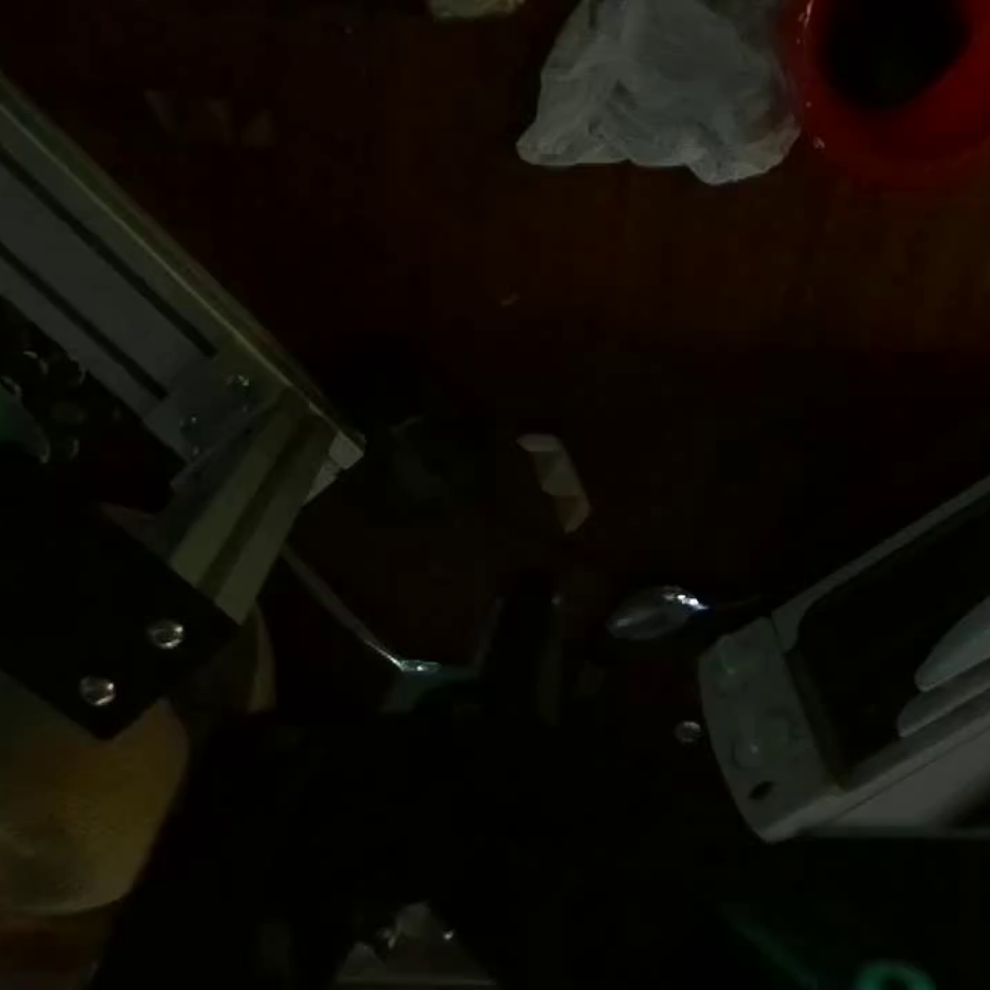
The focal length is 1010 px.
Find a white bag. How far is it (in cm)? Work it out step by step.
Position in the image: (662, 98)
Edges: (542, 92), (785, 92)
Apparent size = 785 - 542 = 243 px
True size ≈ 13.9 cm
Distance from the camera = focal length · true size / apparent size = 1010 · 13.9 / 243 = 57.8 cm
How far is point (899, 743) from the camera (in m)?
0.550
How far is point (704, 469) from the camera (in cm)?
69.2
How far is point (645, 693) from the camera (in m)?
0.761
